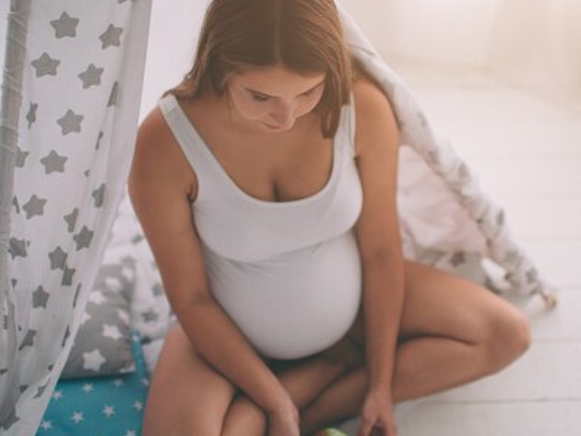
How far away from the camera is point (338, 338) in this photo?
130cm

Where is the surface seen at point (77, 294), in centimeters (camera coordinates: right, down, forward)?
(-28, 10, 110)

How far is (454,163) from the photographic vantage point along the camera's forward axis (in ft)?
4.33

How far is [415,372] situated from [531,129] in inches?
36.3

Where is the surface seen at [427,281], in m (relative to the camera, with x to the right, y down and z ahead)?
(0.23, 0.11, 1.36)

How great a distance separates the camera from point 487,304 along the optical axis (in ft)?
4.32

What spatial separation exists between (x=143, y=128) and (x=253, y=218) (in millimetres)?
188

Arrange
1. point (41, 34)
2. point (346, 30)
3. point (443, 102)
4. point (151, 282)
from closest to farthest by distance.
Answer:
point (41, 34), point (346, 30), point (151, 282), point (443, 102)

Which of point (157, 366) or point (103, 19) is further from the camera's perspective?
point (157, 366)

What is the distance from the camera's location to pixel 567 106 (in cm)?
204

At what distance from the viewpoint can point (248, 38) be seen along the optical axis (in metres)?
0.94

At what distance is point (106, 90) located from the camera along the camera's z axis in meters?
0.99

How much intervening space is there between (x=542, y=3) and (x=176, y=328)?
130 centimetres

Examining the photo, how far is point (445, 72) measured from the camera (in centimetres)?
219

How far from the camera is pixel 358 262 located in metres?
1.29

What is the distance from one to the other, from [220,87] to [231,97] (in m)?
0.02

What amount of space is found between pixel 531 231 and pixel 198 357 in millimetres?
807

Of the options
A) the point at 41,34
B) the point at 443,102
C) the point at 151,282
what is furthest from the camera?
the point at 443,102

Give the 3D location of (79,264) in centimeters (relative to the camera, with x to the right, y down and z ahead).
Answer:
(-27, 6, 107)

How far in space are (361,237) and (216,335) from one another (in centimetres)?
27

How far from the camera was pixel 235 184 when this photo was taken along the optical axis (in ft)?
3.65

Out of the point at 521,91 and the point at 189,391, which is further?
the point at 521,91
